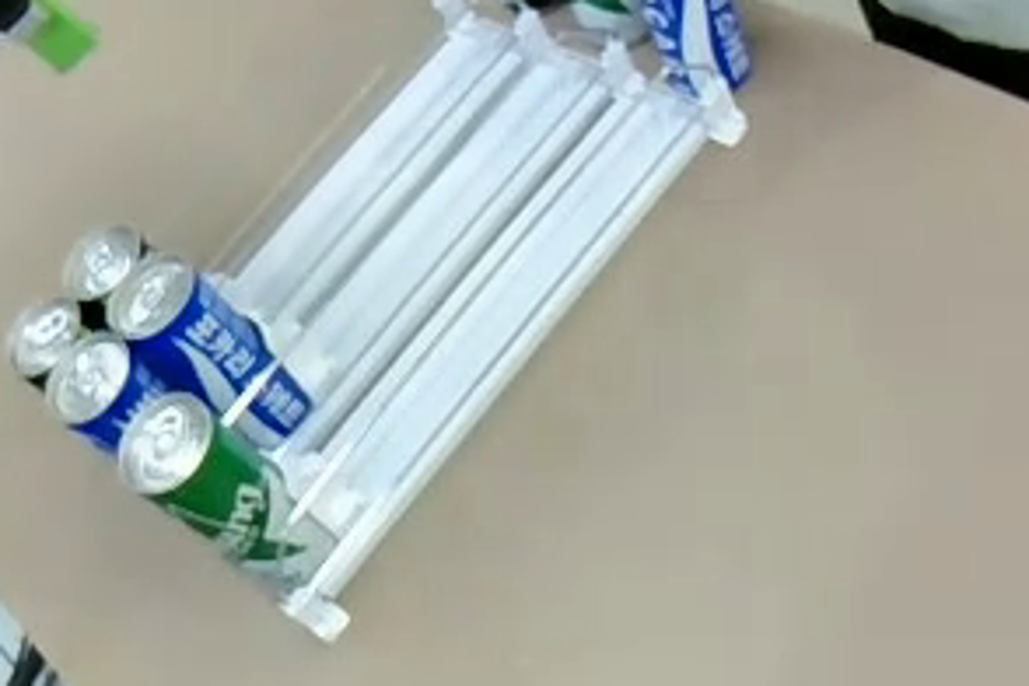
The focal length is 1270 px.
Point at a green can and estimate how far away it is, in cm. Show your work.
Position in the image: (180, 460)
Opposite edges: (194, 528), (257, 453)
Span in the image = sqrt((257 - 194)^2 + (528 - 453)^2) = 98 px
Physical span ≈ 4.7 cm
Distance = focal length * physical span / span in the image = 1270 * 4.7 / 98 = 60.9 cm
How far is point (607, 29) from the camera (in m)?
0.76
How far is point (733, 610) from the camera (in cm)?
59.5
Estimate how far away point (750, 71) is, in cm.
72.4
